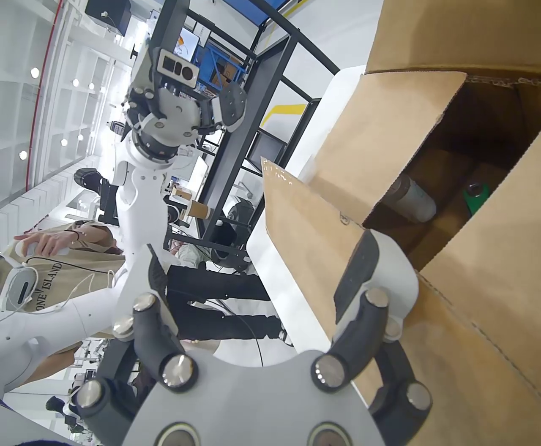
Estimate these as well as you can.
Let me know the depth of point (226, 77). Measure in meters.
2.921 m.
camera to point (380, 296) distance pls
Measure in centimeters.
Around 7.3 cm.
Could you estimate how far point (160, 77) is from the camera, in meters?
Roughly 0.283 m.
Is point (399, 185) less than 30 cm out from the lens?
Yes
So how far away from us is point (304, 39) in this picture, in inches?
22.1 in, roughly.
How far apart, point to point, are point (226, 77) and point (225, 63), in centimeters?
Around 18.5 cm, point to point.
